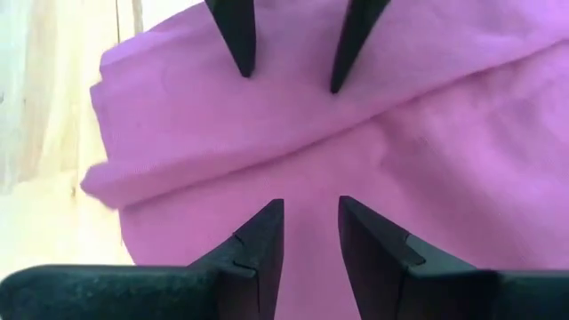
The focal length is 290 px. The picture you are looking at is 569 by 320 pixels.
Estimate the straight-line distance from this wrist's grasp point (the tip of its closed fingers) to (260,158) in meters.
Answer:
0.051

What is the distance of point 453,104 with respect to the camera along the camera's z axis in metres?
0.144

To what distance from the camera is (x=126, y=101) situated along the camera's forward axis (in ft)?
0.566

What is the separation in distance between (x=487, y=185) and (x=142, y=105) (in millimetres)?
185

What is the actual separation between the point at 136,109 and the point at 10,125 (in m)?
0.094

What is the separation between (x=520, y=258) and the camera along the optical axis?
4.67 inches

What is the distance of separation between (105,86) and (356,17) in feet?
0.506

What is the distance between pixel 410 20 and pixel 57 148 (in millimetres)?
221

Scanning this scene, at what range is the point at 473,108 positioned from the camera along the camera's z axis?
0.465 feet

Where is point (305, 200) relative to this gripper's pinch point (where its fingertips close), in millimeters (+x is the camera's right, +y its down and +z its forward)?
(-1, 0, 34)

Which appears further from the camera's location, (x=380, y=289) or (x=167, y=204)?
(x=167, y=204)

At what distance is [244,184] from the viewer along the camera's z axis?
151 mm

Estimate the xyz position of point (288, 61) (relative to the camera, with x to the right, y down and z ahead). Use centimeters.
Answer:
(0.1, -5.9, 16.7)

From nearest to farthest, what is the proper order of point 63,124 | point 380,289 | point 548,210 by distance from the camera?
1. point 380,289
2. point 548,210
3. point 63,124

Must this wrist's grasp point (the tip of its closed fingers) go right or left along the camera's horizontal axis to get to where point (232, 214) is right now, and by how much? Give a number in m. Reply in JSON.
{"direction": "left", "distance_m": 0.038}

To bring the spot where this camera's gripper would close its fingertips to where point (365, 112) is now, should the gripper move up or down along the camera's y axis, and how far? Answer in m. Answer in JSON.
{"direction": "up", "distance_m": 0.045}

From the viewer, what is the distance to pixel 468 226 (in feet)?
0.415

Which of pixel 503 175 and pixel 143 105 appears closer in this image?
pixel 503 175

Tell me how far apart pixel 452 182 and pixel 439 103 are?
0.136 feet

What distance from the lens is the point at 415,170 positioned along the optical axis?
0.137 meters

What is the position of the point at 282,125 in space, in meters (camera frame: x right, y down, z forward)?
(-0.002, -0.020, 0.154)

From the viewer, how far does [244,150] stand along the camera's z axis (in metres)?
0.149

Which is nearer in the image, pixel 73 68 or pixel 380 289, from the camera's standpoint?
pixel 380 289

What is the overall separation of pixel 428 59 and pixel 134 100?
0.553ft

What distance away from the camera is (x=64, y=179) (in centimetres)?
16.7

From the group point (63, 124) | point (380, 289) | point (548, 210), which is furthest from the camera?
point (63, 124)

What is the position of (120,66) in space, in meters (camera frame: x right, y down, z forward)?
(-0.106, -0.061, 0.181)
